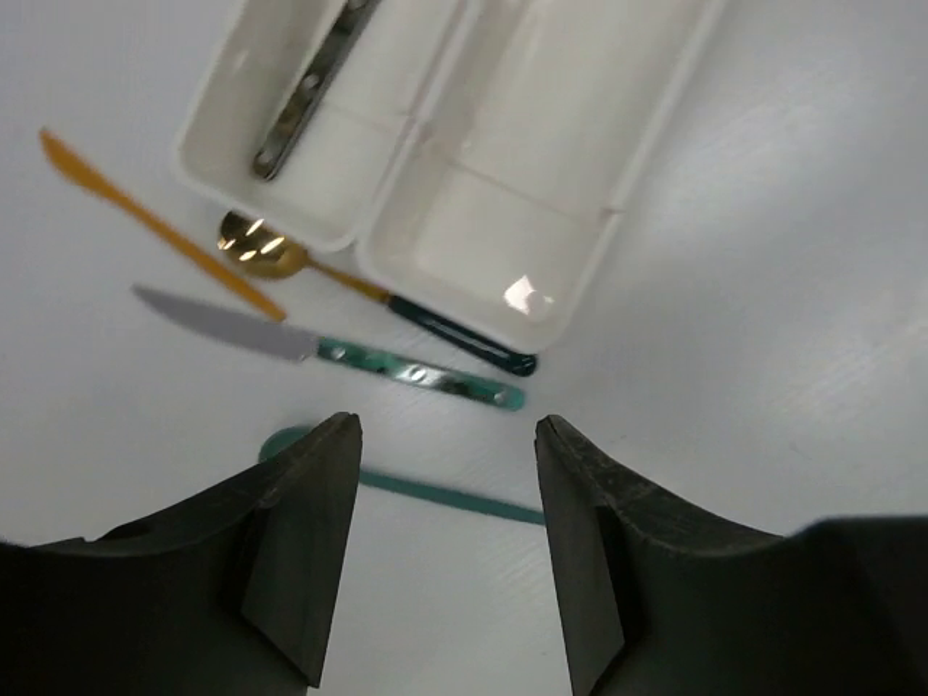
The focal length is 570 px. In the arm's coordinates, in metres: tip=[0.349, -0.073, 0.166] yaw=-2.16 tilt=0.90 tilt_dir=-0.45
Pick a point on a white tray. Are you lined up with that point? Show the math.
White tray: pixel (498, 210)
Where the gripper would land if lowered straight down: (506, 385)
Error right in the image ≈ -0.004 m
Error up in the image ≈ 0.090 m
Image right, in the arm's axes = (cos(yaw), sin(yaw)) = (cos(-2.16), sin(-2.16)) = (-0.556, -0.831)
Image up, in the arm's axes = (-sin(yaw), cos(yaw)) = (0.831, -0.556)
Move = error right × image right + error up × image up = -0.004 × (-0.556, -0.831) + 0.090 × (0.831, -0.556) = (0.077, -0.047) m
Goal = tip + move = (0.349, -0.073) + (0.077, -0.047) = (0.426, -0.120) m
Distance to move = √(0.077² + (-0.047)²) = 0.090 m
Lined up (within 0.02 m)? 0.090 ≥ 0.02, so no
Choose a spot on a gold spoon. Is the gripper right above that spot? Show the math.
Gold spoon: pixel (258, 250)
Where the gripper would land if lowered straight down: (506, 385)
Error right in the image ≈ -0.133 m
Error up in the image ≈ 0.073 m
Image right, in the arm's axes = (cos(yaw), sin(yaw)) = (cos(-2.16), sin(-2.16)) = (-0.556, -0.831)
Image up, in the arm's axes = (-sin(yaw), cos(yaw)) = (0.831, -0.556)
Move = error right × image right + error up × image up = -0.133 × (-0.556, -0.831) + 0.073 × (0.831, -0.556) = (0.135, 0.070) m
Goal = tip + move = (0.349, -0.073) + (0.135, 0.070) = (0.484, -0.003) m
Distance to move = √(0.135² + 0.070²) = 0.152 m
Lined up (within 0.02 m)? 0.152 ≥ 0.02, so no
